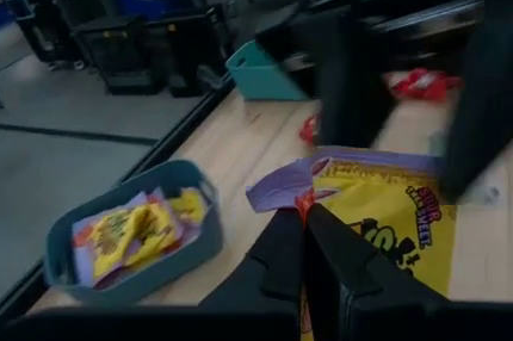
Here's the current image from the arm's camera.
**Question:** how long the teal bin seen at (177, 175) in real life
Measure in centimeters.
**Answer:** That's around 15.4 cm.

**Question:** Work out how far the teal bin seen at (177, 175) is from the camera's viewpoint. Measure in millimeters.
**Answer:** Roughly 398 mm.

